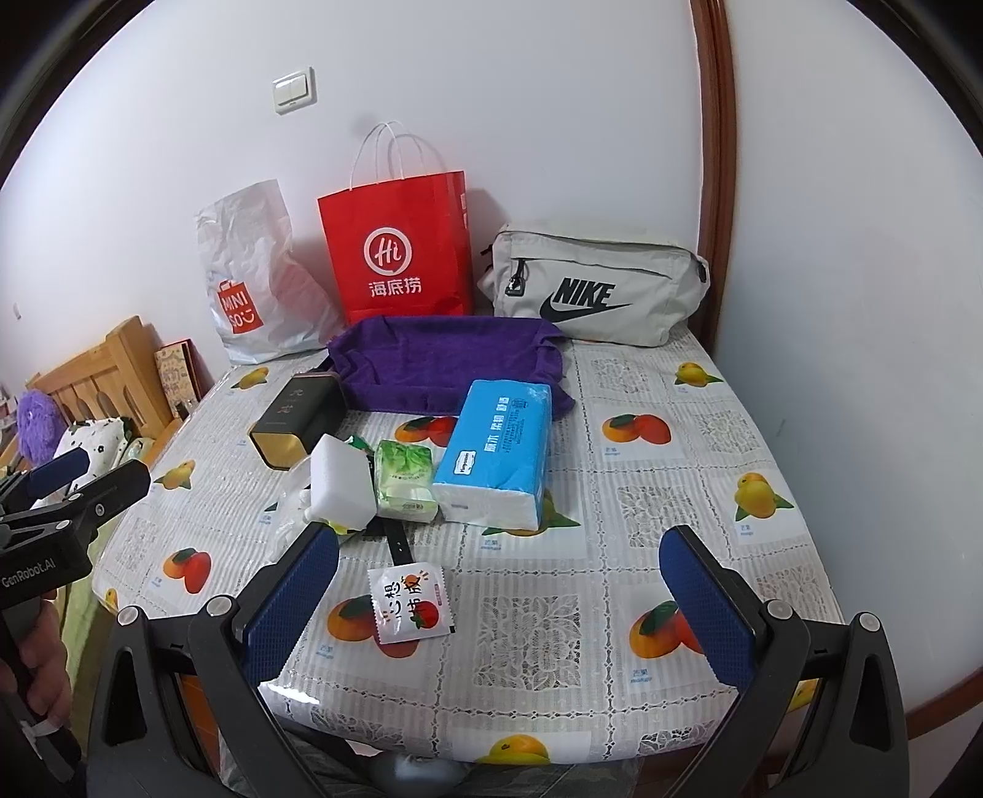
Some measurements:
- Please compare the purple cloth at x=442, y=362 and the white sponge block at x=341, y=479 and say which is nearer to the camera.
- It looks like the white sponge block is nearer.
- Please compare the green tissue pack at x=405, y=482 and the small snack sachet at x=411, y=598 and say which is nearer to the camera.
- It looks like the small snack sachet is nearer.
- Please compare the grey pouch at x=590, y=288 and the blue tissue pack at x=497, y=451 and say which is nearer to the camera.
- It looks like the blue tissue pack is nearer.
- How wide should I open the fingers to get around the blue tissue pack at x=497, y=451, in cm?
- Best guess: 9.0 centimeters.
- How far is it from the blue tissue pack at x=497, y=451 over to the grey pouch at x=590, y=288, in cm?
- approx 34.7 centimeters
